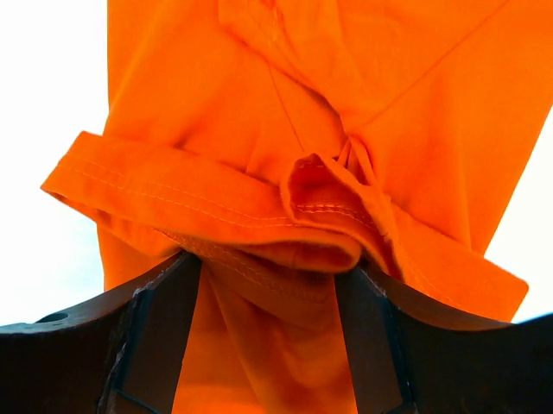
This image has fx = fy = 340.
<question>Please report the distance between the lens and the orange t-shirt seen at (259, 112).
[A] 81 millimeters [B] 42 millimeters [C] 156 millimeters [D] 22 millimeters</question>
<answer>[C]</answer>
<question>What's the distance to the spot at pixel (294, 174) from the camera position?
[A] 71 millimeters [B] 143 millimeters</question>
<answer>[B]</answer>
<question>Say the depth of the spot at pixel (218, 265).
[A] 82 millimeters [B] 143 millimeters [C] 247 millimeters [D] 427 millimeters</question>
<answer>[B]</answer>
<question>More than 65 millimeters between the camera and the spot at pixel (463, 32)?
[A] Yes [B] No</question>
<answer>[A]</answer>
